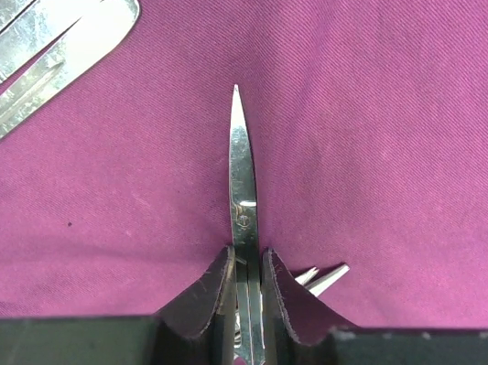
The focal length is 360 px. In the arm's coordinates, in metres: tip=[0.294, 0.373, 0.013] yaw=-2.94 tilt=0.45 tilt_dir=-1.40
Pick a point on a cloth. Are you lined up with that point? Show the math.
Cloth: at (393, 123)
Spot straight below the gripper: (249, 254)
Offset right in the picture: about 0.050 m
Offset up in the picture: about 0.055 m
Picture right, in the arm's axes = (cos(yaw), sin(yaw)) = (cos(-2.94), sin(-2.94)) = (-0.980, -0.200)
Picture up, in the arm's axes = (-sin(yaw), cos(yaw)) = (0.200, -0.980)
Move = offset right * picture right + offset up * picture up = 0.050 * (-0.980, -0.200) + 0.055 * (0.200, -0.980) = (-0.038, -0.064) m
Target = tip + move = (0.294, 0.373) + (-0.038, -0.064) = (0.256, 0.309) m
Distance to move = sqrt((-0.038)^2 + (-0.064)^2) = 0.074 m
Lined up (within 0.02 m)? 0.074 >= 0.02, so no
